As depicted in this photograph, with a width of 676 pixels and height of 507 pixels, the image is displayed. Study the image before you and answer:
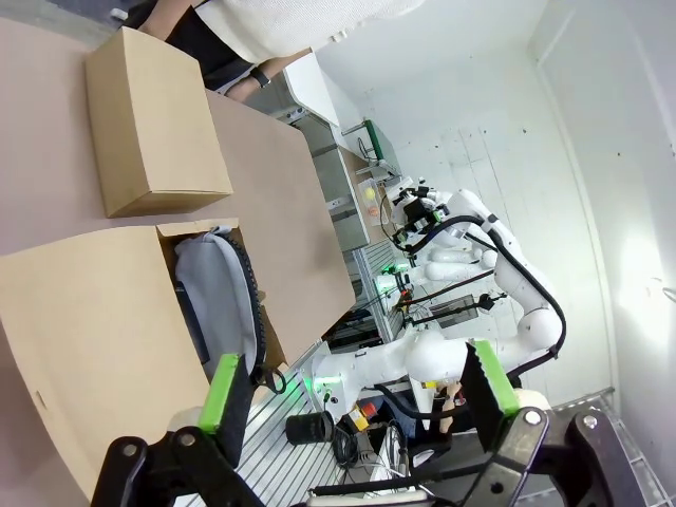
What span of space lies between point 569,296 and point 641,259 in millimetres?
968

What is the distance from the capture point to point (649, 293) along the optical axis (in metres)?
2.19

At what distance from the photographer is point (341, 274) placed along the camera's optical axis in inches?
46.28

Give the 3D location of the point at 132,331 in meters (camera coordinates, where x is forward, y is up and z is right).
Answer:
(0.313, -0.065, -0.188)

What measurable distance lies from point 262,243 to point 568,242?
3.23m

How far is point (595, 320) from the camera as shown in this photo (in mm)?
3075

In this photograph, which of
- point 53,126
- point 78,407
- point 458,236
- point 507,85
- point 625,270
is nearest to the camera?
point 78,407

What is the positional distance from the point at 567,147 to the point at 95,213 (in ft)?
11.85

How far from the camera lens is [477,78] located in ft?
10.06

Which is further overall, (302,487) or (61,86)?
(302,487)

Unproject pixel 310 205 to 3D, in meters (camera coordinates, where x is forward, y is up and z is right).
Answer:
(1.093, 0.157, -0.079)

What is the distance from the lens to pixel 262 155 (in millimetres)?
888

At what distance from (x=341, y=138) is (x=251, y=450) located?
5.721 ft

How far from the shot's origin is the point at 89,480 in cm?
21.2

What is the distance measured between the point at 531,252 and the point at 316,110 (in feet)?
8.42

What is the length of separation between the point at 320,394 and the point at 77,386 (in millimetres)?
879

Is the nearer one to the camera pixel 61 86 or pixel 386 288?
pixel 61 86

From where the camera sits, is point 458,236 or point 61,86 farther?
point 458,236

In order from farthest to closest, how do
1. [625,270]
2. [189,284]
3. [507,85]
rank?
[507,85], [625,270], [189,284]

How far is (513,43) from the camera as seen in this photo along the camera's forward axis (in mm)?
2753

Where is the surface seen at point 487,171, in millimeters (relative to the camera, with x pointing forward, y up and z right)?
(3191, 790, 1345)

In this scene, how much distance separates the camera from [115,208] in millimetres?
408

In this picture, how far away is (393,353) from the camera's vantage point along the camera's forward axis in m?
1.03
